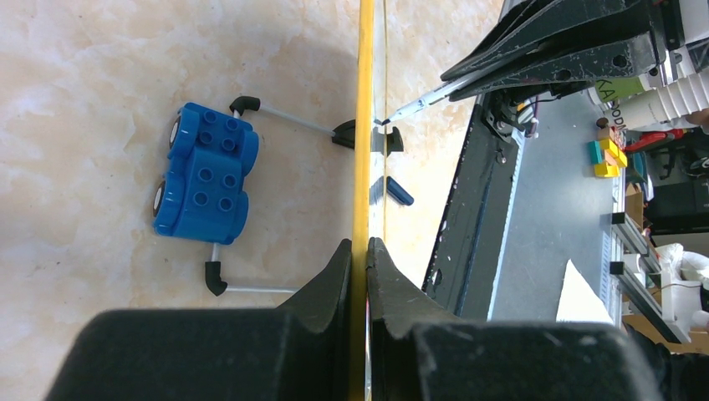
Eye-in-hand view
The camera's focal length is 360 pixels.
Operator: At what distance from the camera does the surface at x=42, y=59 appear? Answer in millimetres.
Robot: 218 mm
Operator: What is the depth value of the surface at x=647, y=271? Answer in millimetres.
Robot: 899 mm
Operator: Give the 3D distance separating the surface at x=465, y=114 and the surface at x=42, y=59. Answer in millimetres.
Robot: 449 mm
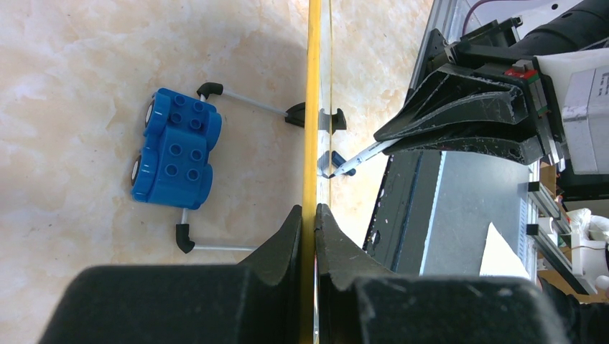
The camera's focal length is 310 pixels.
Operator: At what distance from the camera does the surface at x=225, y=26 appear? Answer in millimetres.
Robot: 320 mm
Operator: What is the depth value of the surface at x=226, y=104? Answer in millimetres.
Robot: 308 mm
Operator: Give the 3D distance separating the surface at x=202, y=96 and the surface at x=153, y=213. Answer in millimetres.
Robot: 114 mm
